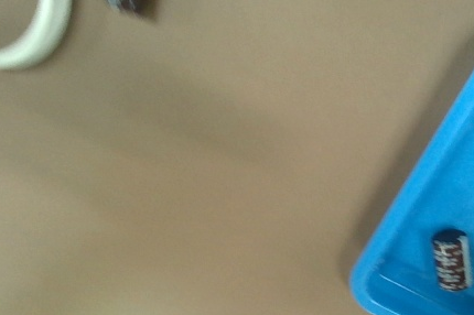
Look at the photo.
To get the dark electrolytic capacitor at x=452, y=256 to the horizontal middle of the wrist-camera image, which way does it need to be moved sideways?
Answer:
left
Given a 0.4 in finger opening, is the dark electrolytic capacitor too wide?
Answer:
yes
